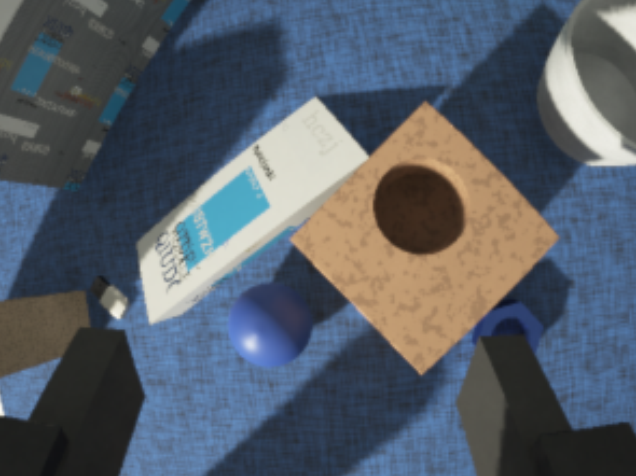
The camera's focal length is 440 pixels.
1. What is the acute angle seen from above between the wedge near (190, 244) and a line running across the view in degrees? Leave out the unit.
36
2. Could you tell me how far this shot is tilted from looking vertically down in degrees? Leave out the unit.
10
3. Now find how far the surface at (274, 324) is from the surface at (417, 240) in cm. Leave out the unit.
8
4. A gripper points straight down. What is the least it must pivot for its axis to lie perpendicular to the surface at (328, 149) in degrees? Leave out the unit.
34
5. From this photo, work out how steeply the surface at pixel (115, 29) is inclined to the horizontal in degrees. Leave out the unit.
90
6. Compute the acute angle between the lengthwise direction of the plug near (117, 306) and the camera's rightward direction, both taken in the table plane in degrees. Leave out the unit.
37
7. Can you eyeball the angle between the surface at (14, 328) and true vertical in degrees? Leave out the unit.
0
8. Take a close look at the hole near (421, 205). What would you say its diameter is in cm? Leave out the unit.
4
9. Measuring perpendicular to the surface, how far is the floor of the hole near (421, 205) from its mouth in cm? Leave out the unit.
4
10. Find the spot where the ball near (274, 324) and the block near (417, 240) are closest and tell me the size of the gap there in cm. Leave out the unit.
2
